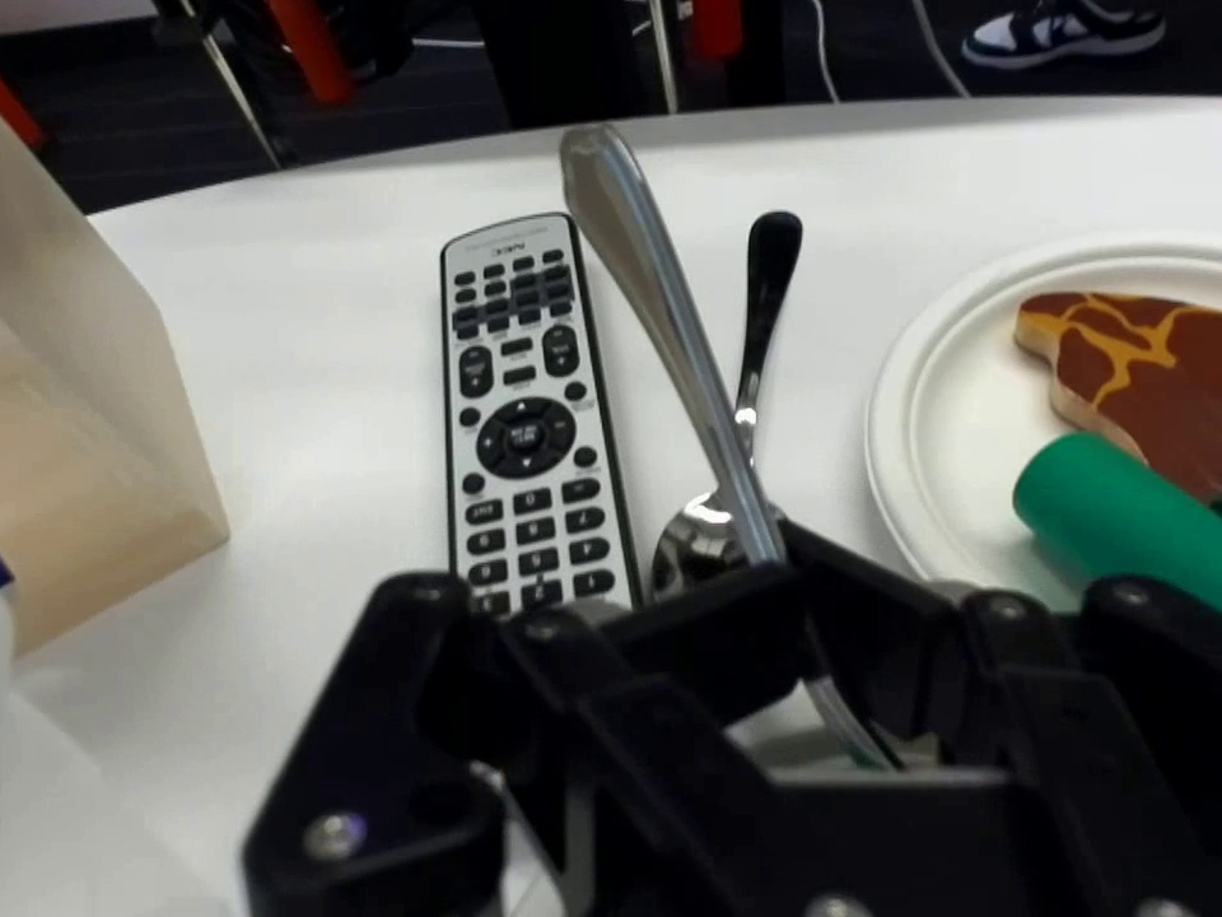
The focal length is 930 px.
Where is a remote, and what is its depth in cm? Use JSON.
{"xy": [537, 501], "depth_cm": 25.1}
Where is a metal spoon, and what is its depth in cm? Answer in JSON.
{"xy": [696, 552], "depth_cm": 23.8}
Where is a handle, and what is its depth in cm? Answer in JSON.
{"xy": [775, 231], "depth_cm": 32.7}
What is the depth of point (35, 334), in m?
0.231
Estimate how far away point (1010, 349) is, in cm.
27.4
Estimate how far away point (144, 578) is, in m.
0.289
